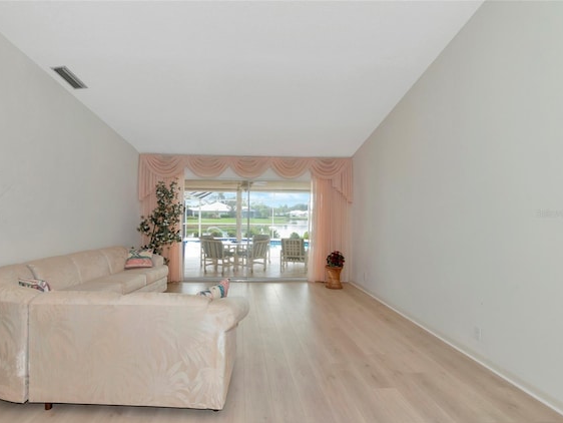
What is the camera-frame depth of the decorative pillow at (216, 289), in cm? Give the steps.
Edge pixels: (198, 294), (228, 279)
True size across the view ~ 26.2 cm
Size in the image = sqrt((228 - 198)**2 + (294 - 279)**2) = 34 px
Focal length ~ 310 px
Depth = focal length * true size / size in the image = 310 * 26.2 / 34 = 238.9 cm
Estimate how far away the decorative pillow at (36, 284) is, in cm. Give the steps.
Edge pixels: (18, 280), (51, 289)
True size across the view ~ 27.8 cm
Size in the image = sqrt((51 - 18)**2 + (289 - 280)**2) = 34 px
Depth = focal length * true size / size in the image = 310 * 27.8 / 34 = 253.5 cm
